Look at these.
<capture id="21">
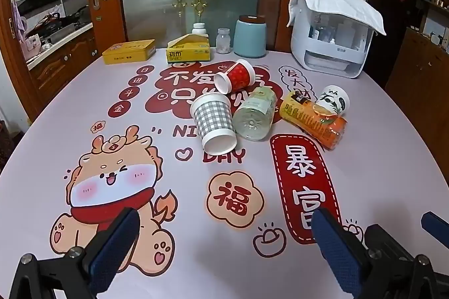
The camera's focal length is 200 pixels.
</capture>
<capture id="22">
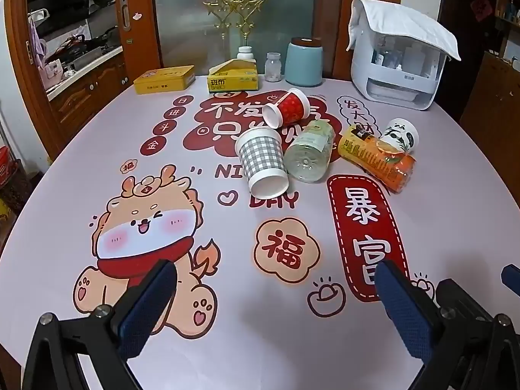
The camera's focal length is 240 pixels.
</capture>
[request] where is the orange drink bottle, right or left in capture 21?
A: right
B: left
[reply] A: right
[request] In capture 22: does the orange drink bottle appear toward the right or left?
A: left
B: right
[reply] B: right
